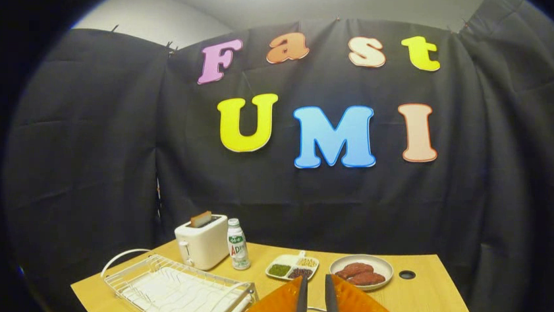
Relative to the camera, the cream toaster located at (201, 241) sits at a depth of 61 cm.
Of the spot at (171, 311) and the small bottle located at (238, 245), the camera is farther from the small bottle located at (238, 245).
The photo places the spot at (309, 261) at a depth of 64 cm.
